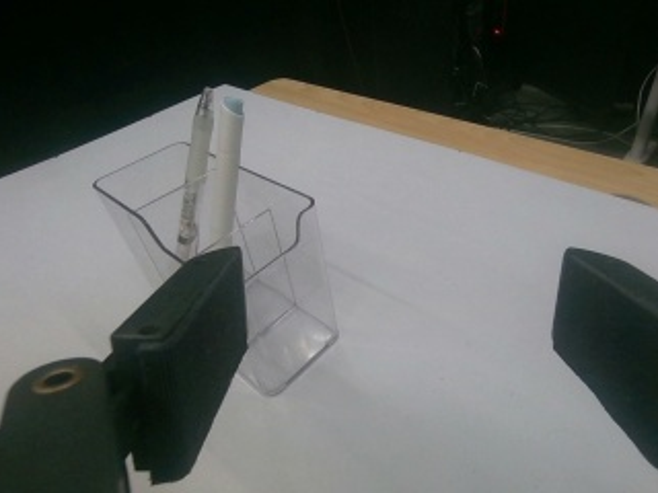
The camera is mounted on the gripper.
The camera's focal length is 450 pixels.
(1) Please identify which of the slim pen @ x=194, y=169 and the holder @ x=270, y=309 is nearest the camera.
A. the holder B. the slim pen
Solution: A.
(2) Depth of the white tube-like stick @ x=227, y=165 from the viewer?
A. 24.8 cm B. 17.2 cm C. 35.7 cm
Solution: A.
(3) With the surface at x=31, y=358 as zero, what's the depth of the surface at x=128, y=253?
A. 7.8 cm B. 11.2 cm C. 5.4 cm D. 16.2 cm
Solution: A.
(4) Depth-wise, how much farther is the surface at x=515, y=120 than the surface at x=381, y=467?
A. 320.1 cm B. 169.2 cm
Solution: B.
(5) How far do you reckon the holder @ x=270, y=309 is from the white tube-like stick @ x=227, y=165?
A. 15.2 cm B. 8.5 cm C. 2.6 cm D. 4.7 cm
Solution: B.
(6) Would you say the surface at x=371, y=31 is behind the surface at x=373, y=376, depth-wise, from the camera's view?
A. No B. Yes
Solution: B.
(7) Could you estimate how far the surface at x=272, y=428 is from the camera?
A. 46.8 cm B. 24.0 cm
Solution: B.
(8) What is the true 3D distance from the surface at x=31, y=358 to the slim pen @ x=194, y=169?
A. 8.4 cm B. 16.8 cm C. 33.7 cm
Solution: B.
